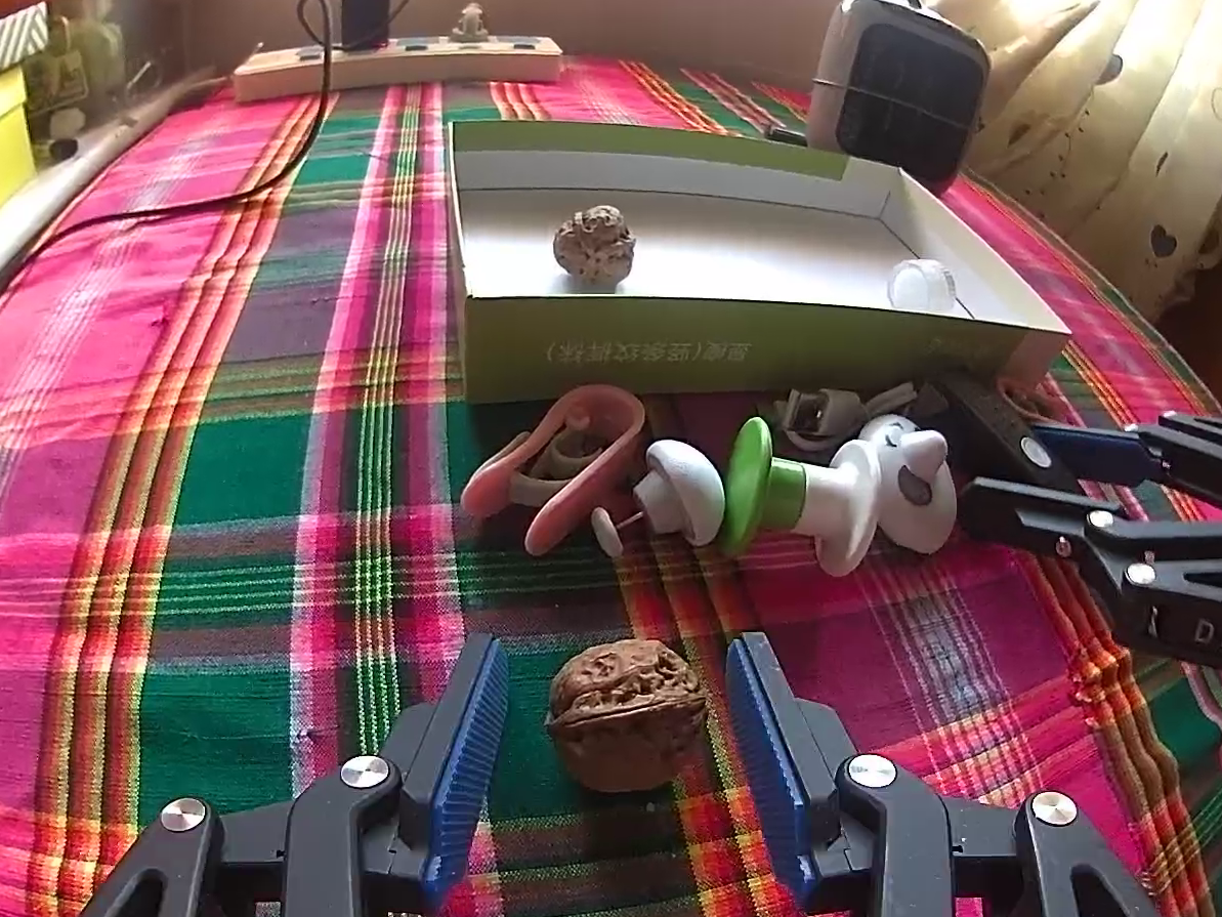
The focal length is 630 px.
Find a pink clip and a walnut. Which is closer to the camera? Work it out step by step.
Pink clip: at (560, 489), depth ≈ 14.5 cm
Walnut: at (628, 706), depth ≈ 10.2 cm
Compare the depths: 10.2 < 14.5
Closer to the camera: walnut
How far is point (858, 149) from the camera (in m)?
0.35
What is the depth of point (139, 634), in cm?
11.3
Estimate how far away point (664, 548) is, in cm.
15.3
